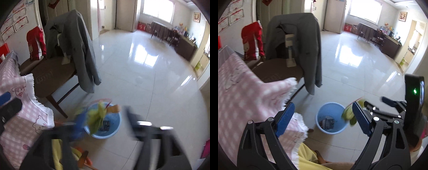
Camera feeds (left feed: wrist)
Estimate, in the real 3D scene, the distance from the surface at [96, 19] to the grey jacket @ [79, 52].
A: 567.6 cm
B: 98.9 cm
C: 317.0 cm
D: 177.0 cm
D
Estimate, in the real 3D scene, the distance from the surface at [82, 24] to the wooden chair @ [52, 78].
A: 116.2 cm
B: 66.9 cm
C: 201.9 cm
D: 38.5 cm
D
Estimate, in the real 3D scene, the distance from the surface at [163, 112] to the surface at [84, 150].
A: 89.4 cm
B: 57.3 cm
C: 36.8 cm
A
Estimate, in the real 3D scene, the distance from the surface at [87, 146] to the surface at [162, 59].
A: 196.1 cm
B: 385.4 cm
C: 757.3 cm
A
